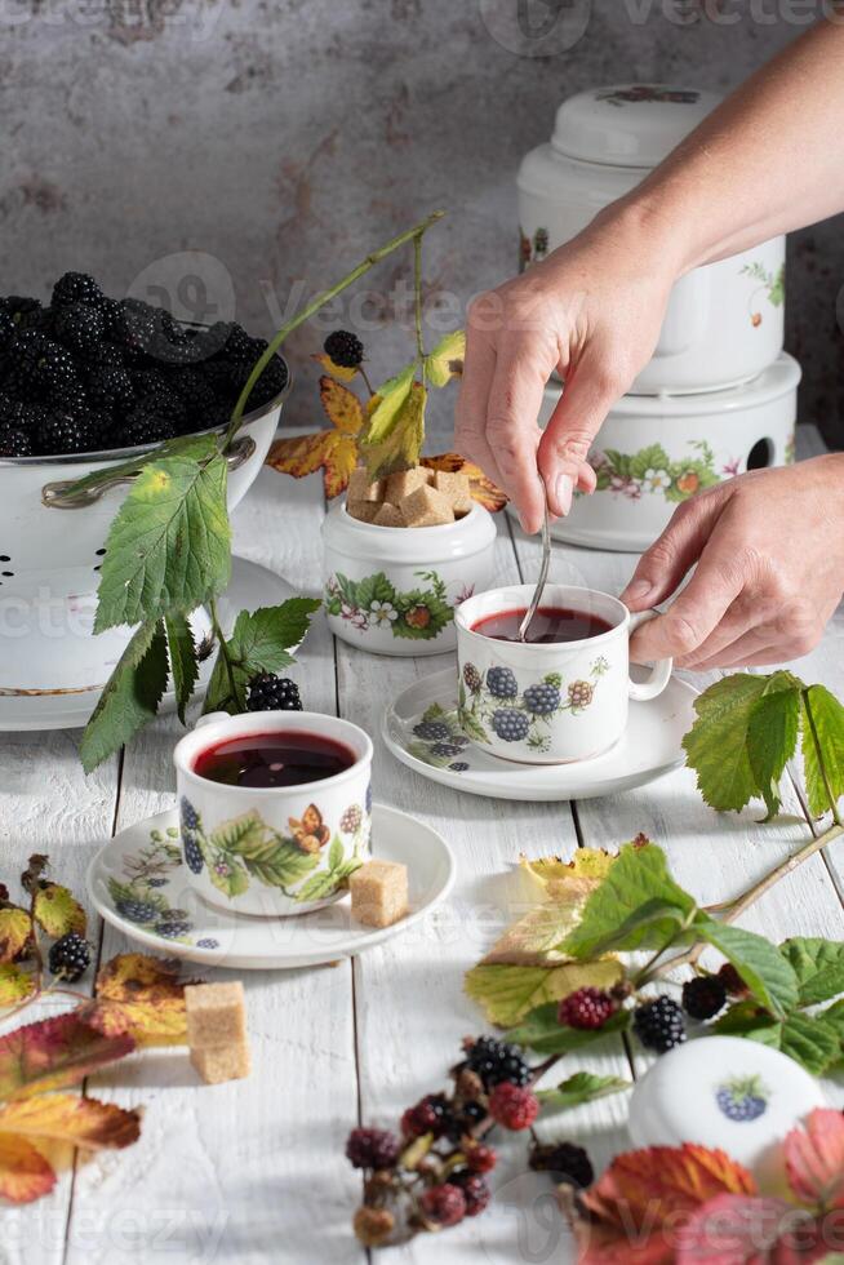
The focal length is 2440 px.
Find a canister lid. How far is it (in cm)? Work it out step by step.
Pixel: (629, 123)
Opposite edges: (551, 138), (720, 100)
Size in pixels = sqrt((720 - 551)^2 + (138 - 100)^2) = 173 px
Physical size: about 9.5 cm
Distance = focal length * physical size / size in pixels = 2440 * 9.5 / 173 = 134.0 cm
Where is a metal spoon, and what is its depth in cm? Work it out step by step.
Pixel: (541, 577)
Opposite edges: (525, 640), (547, 502)
Size in pixels = sqrt((547 - 525)^2 + (640 - 502)^2) = 140 px
Physical size: about 6.4 cm
Distance = focal length * physical size / size in pixels = 2440 * 6.4 / 140 = 111.5 cm
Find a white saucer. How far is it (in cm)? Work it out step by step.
Pixel: (248, 933)
Opposite edges: (93, 900), (447, 895)
Size in pixels = sqrt((447 - 93)^2 + (900 - 895)^2) = 354 px
Physical size: about 14.2 cm
Distance = focal length * physical size / size in pixels = 2440 * 14.2 / 354 = 97.9 cm
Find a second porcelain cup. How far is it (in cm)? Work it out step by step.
Pixel: (550, 678)
Opposite edges: (460, 686), (669, 670)
Size in pixels = sqrt((669 - 460)^2 + (686 - 670)^2) = 210 px
Physical size: about 9.3 cm
Distance = focal length * physical size / size in pixels = 2440 * 9.3 / 210 = 108.1 cm
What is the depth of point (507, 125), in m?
1.53
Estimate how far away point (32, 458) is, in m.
1.08
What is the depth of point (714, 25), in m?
1.52
